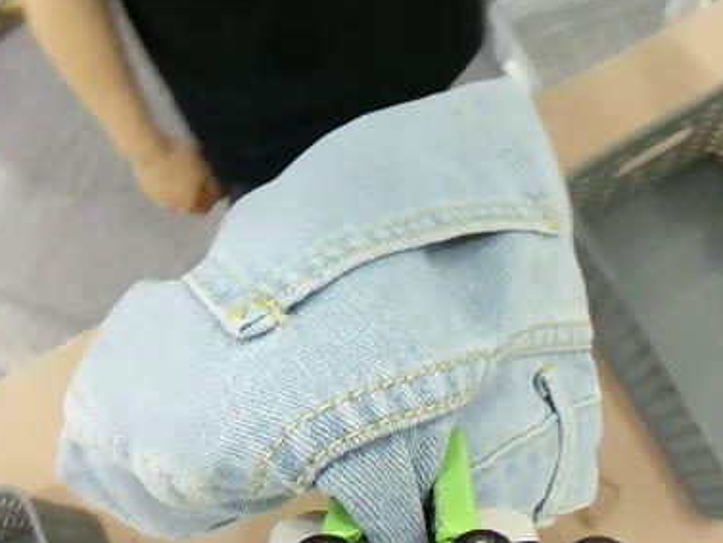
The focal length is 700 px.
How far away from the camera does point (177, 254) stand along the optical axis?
157.9cm

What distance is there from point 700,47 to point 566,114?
0.578ft

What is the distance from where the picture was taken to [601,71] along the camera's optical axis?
630mm

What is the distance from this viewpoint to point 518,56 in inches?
58.46

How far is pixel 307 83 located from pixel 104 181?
1242mm

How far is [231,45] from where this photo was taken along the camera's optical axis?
513 mm

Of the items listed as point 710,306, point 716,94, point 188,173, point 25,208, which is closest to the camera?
point 716,94

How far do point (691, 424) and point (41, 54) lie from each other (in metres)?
1.959

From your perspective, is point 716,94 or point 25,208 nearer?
point 716,94

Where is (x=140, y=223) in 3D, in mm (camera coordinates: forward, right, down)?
(1613, -530, -110)

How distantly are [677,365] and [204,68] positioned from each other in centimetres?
46.3

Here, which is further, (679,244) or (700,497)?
(679,244)

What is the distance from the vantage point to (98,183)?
165.9cm

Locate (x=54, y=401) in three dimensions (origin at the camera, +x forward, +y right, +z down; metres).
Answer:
(0.583, -0.277, 0.122)

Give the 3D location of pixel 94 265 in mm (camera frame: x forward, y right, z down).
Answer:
(1592, -641, -6)

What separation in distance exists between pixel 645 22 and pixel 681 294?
1245 mm

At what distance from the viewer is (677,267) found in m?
0.565

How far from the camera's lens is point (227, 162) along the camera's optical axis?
67.7cm

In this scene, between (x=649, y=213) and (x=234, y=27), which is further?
(x=649, y=213)

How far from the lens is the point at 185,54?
52.2 cm

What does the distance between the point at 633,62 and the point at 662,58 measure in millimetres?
33

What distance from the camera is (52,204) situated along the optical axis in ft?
5.435

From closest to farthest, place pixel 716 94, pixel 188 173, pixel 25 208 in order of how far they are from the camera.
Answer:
pixel 716 94 → pixel 188 173 → pixel 25 208
